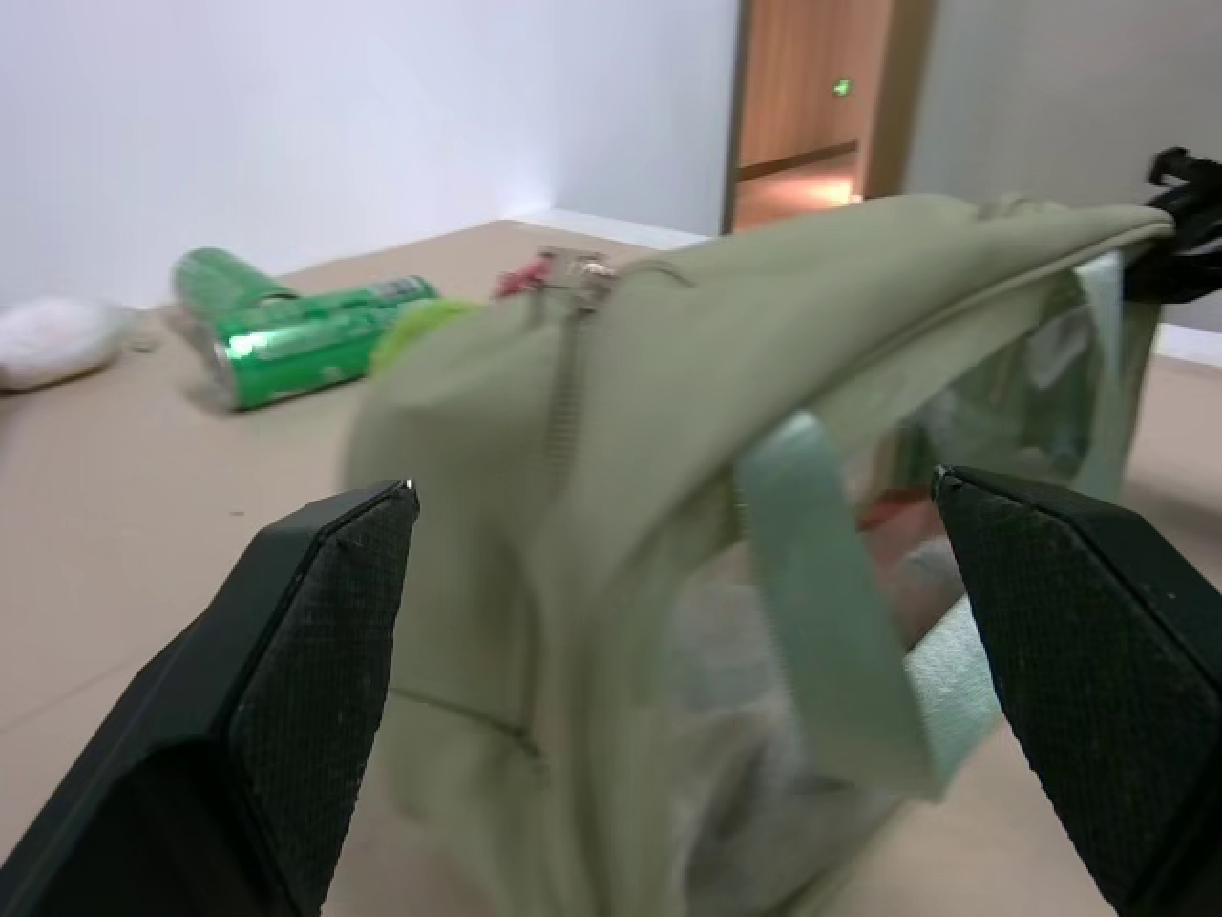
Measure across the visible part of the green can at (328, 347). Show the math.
Physical span ~ 5.2 cm
Edge pixels: (314, 297), (338, 382)
Span in pixels = sqrt((338 - 314)**2 + (382 - 297)**2) = 88 px
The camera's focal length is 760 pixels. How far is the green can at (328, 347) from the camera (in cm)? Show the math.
Depth = focal length * physical span / span in pixels = 760 * 5.2 / 88 = 44.9 cm
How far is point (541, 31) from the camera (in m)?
0.83
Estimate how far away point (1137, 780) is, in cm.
6.5
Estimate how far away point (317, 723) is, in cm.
7.0
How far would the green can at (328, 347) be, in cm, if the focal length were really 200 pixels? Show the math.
Depth = focal length * physical span / span in pixels = 200 * 5.2 / 88 = 11.8 cm
